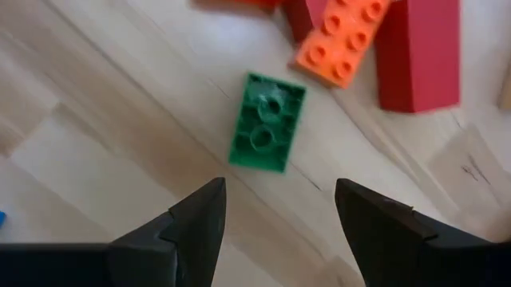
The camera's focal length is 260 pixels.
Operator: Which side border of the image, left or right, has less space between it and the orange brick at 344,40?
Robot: Right
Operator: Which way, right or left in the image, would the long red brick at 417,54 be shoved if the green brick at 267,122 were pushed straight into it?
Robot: Right
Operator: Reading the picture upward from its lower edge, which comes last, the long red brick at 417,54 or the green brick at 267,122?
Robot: The long red brick
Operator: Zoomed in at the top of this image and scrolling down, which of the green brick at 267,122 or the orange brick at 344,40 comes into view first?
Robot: The orange brick
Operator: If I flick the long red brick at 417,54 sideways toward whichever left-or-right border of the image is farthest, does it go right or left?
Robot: Left
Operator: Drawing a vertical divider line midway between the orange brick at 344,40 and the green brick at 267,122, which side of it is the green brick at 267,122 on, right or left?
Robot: Left
